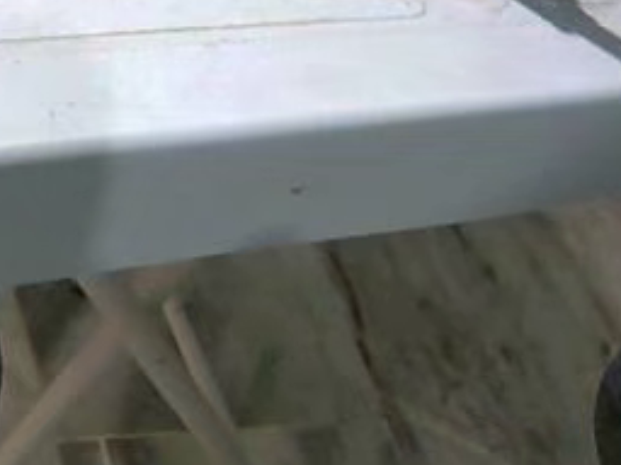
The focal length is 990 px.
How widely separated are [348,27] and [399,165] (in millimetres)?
36

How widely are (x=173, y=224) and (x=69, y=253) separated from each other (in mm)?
23

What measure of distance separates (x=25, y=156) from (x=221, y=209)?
0.146 ft

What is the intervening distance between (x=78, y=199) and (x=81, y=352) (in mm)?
520

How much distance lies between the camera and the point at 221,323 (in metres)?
1.04

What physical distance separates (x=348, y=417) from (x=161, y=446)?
0.20 meters

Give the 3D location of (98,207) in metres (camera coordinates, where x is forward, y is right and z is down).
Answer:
(0.195, -0.043, -0.005)

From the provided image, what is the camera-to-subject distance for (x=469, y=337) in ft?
3.69

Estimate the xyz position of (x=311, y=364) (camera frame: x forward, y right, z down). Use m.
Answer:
(1.036, -0.001, 0.140)

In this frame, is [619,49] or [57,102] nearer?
[57,102]

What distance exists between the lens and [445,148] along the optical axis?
0.743 feet

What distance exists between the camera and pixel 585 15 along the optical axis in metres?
0.26

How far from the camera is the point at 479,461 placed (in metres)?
1.02

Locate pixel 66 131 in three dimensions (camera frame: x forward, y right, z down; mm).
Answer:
(189, -47, -19)

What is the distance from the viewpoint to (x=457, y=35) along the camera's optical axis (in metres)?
0.24

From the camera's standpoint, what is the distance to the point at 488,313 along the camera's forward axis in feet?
3.79

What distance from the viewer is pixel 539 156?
24.1 cm

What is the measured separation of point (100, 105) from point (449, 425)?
89.0 cm

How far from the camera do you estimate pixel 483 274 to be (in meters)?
1.20

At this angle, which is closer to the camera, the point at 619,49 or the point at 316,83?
the point at 316,83
